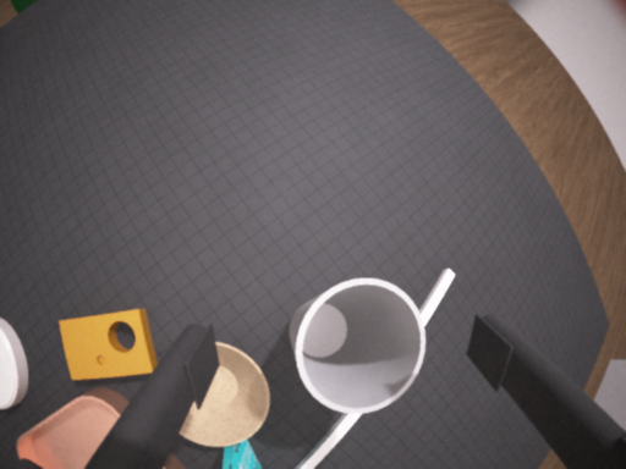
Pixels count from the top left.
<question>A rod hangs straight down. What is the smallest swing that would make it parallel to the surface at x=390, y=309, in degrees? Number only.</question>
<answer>7</answer>
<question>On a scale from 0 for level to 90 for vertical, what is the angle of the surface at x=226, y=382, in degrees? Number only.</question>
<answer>0</answer>
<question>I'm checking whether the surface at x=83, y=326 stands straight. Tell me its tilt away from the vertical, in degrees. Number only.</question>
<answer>90</answer>
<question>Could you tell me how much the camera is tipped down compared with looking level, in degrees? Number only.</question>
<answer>72</answer>
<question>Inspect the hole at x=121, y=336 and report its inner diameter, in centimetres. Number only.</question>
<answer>2.4</answer>
